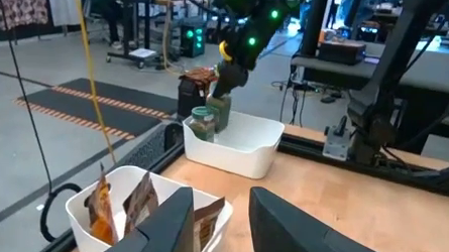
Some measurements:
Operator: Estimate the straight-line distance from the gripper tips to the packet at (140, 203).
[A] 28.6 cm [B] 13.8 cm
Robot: [A] 28.6 cm
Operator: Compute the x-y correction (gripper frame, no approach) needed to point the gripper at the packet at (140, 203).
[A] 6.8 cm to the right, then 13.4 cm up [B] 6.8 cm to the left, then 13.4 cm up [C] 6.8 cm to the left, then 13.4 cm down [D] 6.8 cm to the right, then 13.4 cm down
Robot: [C] 6.8 cm to the left, then 13.4 cm down
